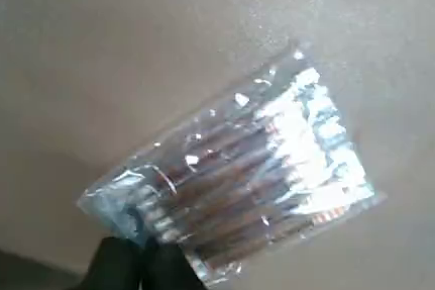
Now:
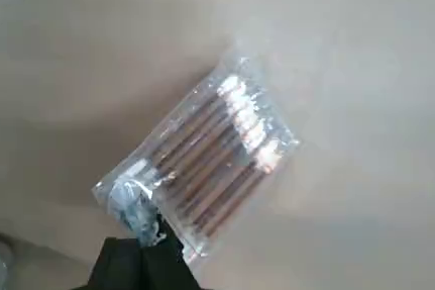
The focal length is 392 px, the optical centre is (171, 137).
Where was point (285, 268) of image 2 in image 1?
[339, 280]
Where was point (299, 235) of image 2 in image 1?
[363, 238]
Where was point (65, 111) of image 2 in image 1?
[26, 56]
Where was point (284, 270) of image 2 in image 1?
[338, 282]
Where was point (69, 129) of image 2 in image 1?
[34, 84]
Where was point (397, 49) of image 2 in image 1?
out of view
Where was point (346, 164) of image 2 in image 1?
out of view
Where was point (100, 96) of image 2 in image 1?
[80, 32]
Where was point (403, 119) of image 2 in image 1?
out of view
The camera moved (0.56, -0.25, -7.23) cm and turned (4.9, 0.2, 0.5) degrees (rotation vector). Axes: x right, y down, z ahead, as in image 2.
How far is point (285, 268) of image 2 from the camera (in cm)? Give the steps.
Same point in image 1: (339, 280)
Lens distortion: small
Corrected for the turn = (339, 280) rotated by (-4.9, -0.2, -0.5) degrees = (345, 318)
Disparity in x = 345 - 285 = 60 px
Pixels from centre = 345 - 171 = 174 px
Depth = (focal length × move right - pixels from centre × move ahead) / disparity = (392 × 0.56 - 174 × (-7.23)) / 60 = (219.52 - (-1258.02)) / 60 = 1477.54 / 60 = 24.6 cm
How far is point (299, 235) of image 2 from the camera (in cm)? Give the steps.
Same point in image 1: (363, 238)
Lens distortion: small
Corrected for the turn = (363, 238) rotated by (-4.9, -0.2, -0.5) degrees = (367, 273)
Disparity in x = 367 - 299 = 68 px
Pixels from centre = 367 - 171 = 196 px
Depth = (focal length × move right - pixels from centre × move ahead) / disparity = (392 × 0.56 - 196 × (-7.23)) / 68 = (219.52 - (-1417.08)) / 68 = 1636.6 / 68 = 24.1 cm
